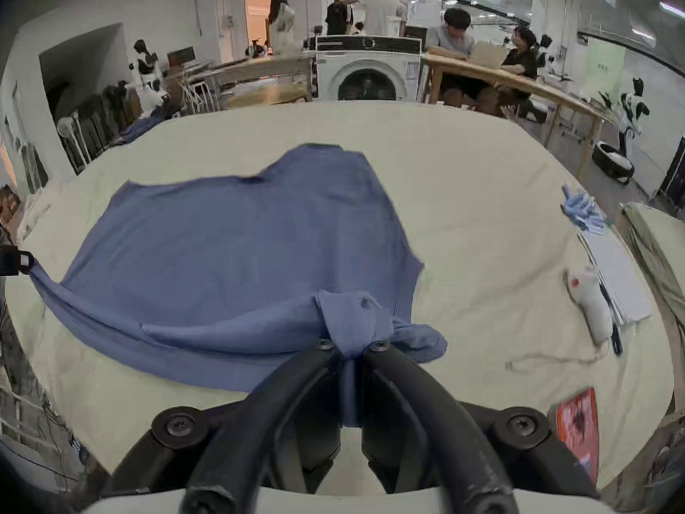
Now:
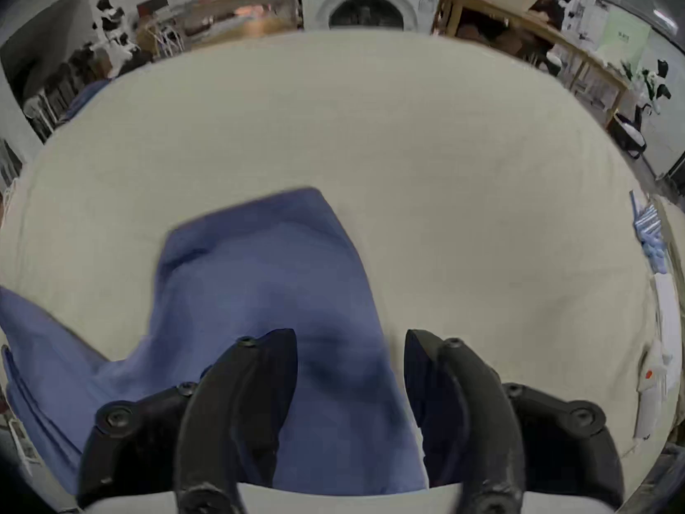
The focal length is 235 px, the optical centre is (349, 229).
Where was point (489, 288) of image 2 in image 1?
[409, 213]
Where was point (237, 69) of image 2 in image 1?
[280, 128]
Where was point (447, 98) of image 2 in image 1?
[405, 144]
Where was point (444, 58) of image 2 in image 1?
[413, 119]
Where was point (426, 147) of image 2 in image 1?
[386, 166]
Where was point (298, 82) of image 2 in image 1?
[320, 137]
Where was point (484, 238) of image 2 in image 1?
[409, 197]
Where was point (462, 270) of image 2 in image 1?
[395, 206]
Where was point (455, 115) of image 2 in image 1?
[407, 152]
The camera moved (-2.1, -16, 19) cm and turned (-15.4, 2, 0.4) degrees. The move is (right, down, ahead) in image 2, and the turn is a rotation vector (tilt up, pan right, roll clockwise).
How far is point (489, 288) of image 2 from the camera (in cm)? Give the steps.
Match in image 1: (409, 213)
Lens distortion: too large to triangulate
Estimated depth ≈ 14.7 cm
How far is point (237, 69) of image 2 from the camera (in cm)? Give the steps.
Match in image 1: (280, 128)
Lens distortion: too large to triangulate
Estimated depth ≈ 33.8 cm
